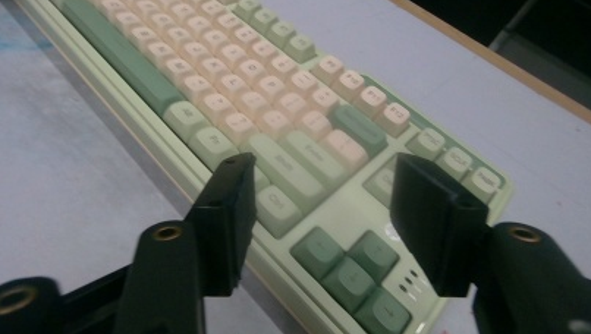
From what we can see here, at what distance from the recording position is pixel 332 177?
0.544ft

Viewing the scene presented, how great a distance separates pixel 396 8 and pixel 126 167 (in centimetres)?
38.7

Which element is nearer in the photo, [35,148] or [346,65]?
[35,148]

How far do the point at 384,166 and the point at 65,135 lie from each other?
0.180 m

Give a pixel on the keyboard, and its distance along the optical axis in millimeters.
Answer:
[267, 103], 191 millimeters

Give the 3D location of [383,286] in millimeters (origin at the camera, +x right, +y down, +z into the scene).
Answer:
(40, 54, 143)

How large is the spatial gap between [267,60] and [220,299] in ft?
0.492

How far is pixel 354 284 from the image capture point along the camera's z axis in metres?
0.133

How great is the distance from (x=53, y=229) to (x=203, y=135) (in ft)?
0.263

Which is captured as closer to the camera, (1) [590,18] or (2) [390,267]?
(2) [390,267]

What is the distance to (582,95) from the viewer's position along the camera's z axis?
1.276 metres

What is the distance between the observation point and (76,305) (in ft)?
0.200

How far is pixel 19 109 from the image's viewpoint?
182mm

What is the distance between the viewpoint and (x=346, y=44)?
0.322 m

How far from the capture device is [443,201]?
0.249 feet

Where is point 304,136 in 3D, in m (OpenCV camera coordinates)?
(0.005, -0.017, 0.179)

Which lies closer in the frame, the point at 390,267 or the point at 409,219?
the point at 409,219

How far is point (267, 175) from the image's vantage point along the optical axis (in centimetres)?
16.3
